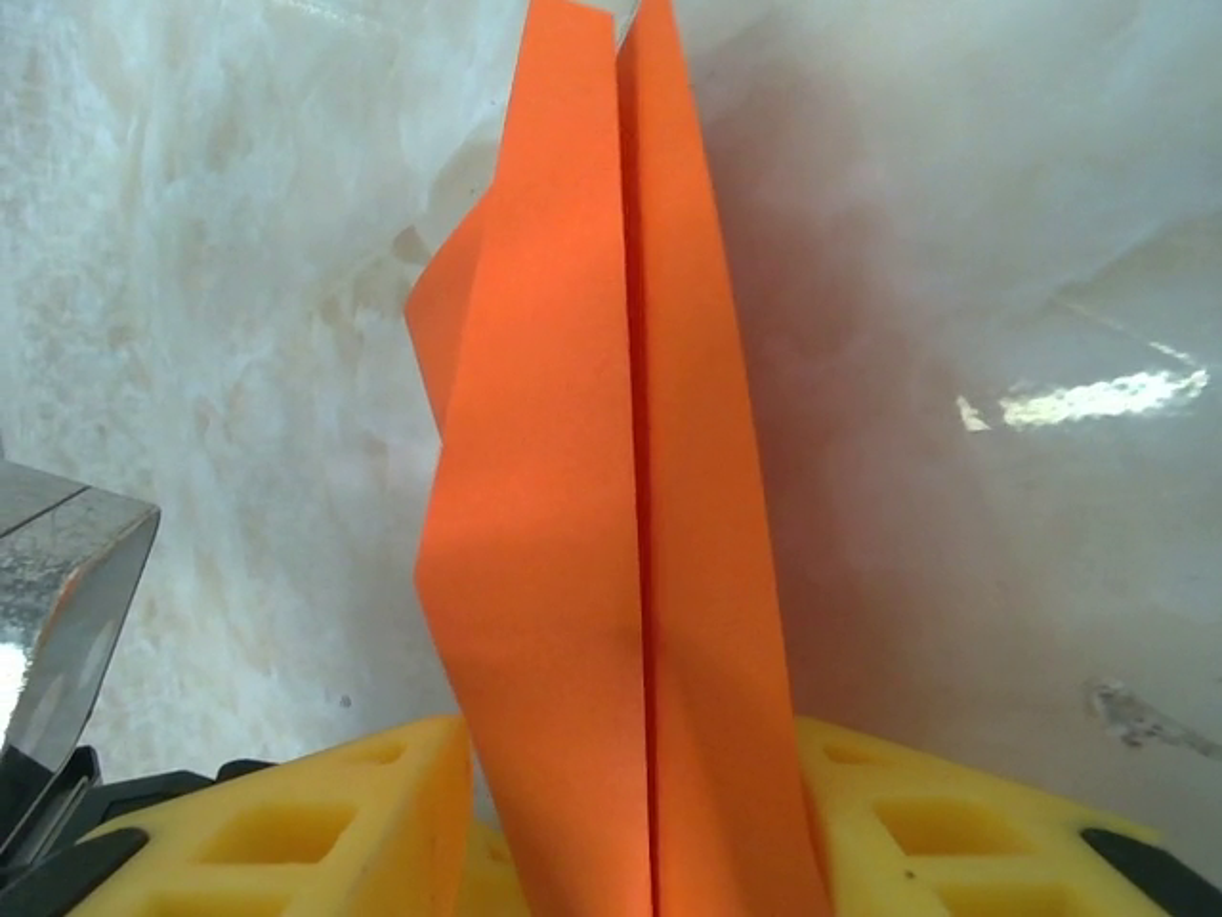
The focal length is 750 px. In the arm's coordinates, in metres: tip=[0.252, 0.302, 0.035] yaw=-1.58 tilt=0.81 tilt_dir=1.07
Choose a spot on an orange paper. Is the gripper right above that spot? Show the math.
Orange paper: at (596, 583)
Going straight down, the gripper lands at: (616, 750)
Error right in the image ≈ 0.011 m (measured parallel to the ground, though from here the point appears left of the landing spot)
Error up in the image ≈ 0.027 m
Image right, in the arm's axes = (cos(yaw), sin(yaw)) = (cos(-1.58), sin(-1.58)) = (-0.009, -1.000)
Image up, in the arm's axes = (-sin(yaw), cos(yaw)) = (1.000, -0.009)
Move = error right · image right + error up · image up = 0.011 · (-0.009, -1.000) + 0.027 · (1.000, -0.009) = (0.027, -0.011) m
New position = tip + move = (0.252, 0.302) + (0.027, -0.011) = (0.279, 0.291) m
Distance to move = √(0.027² + (-0.011)²) = 0.029 m
Lined up (within 0.02 m)? 0.029 ≥ 0.02, so no
